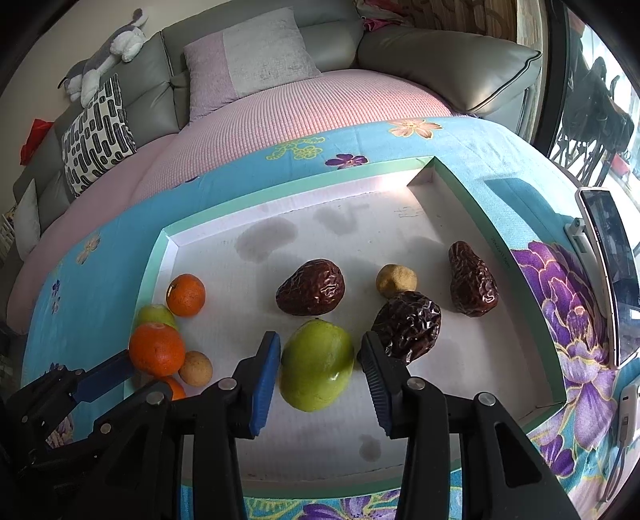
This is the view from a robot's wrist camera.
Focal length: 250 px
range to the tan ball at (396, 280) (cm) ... 14.5
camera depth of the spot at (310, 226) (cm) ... 21.6
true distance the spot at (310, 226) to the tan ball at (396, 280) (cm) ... 10.1
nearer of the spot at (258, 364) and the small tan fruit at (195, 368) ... spot at (258, 364)
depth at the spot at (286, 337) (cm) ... 16.4
